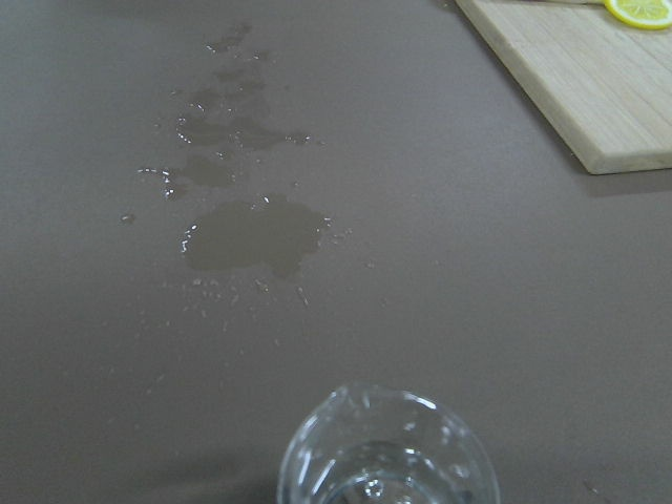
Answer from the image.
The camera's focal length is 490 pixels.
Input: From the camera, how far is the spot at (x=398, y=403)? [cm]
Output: Around 17.9 cm.
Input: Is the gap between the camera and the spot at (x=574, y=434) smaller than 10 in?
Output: Yep
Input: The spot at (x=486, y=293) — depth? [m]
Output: It's roughly 0.244 m from the lens.
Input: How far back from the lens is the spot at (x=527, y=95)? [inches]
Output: Roughly 14.6 in from the viewpoint.
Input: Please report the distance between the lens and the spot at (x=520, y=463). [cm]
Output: The depth is 18.9 cm.
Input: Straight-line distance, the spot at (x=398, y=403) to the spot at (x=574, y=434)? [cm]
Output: approx 7.9 cm
